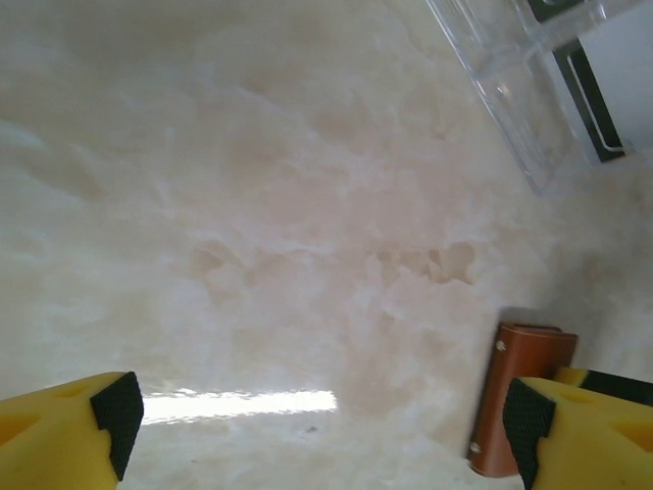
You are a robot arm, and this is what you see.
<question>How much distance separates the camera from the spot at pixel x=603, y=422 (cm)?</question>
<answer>6.8</answer>
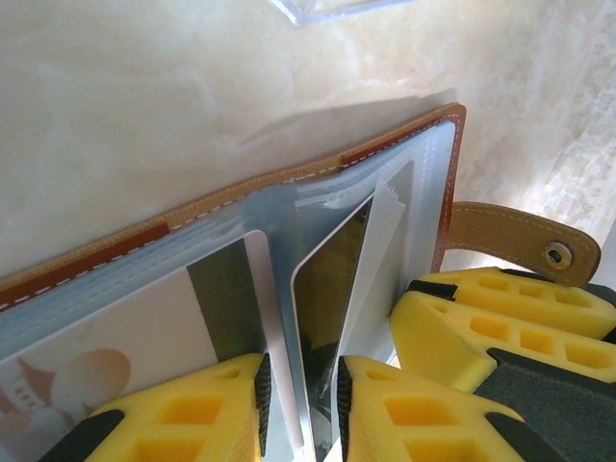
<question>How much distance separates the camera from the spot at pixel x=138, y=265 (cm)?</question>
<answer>7.1</answer>
